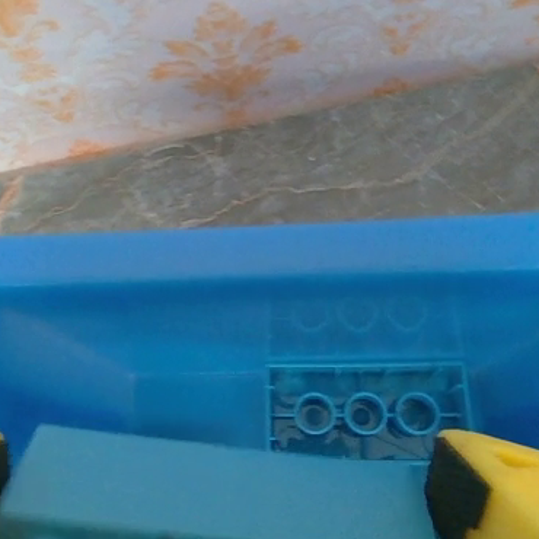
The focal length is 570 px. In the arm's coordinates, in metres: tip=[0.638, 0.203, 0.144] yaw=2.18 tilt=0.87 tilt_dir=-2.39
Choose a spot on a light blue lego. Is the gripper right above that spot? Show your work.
Light blue lego: pixel (211, 488)
Where the gripper would land: (219, 457)
Offset right in the picture ~ 0.001 m
Offset up in the picture ~ -0.006 m
Picture right, in the arm's axes = (cos(yaw), sin(yaw)) = (cos(2.18), sin(2.18)) = (-0.572, 0.820)
Picture up, in the arm's axes = (-sin(yaw), cos(yaw)) = (-0.820, -0.572)
Move = offset right * picture right + offset up * picture up = 0.001 * (-0.572, 0.820) + (-0.006) * (-0.820, -0.572) = (0.004, 0.004) m
Goal = tip + move = (0.638, 0.203) + (0.004, 0.004) = (0.642, 0.207) m
Length of the move = sqrt(0.004**2 + 0.004**2) = 0.006 m
Lined up (within 0.02 m)? 0.006 < 0.02, so yes
